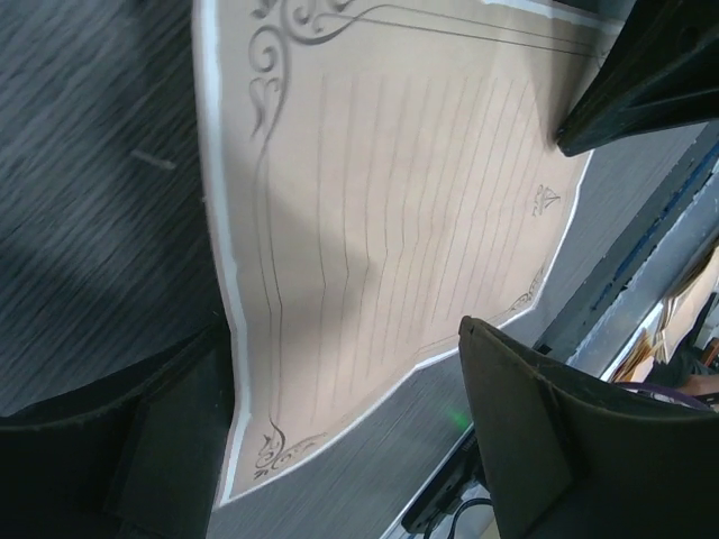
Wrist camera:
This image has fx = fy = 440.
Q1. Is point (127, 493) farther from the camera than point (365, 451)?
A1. Nope.

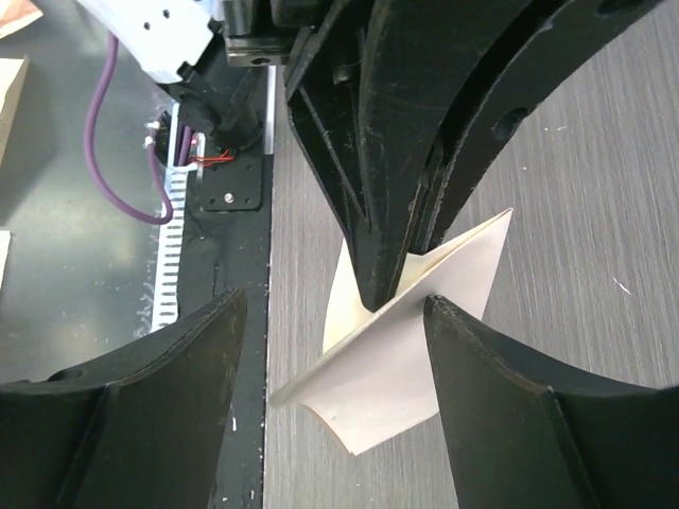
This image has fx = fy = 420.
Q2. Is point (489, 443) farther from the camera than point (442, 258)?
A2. Nope.

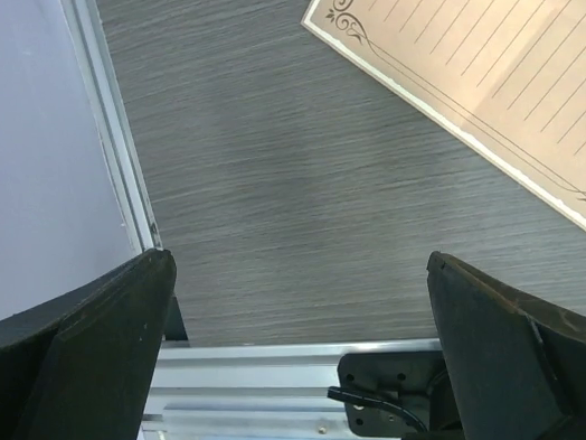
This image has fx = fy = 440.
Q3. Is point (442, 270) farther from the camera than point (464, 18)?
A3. Nope.

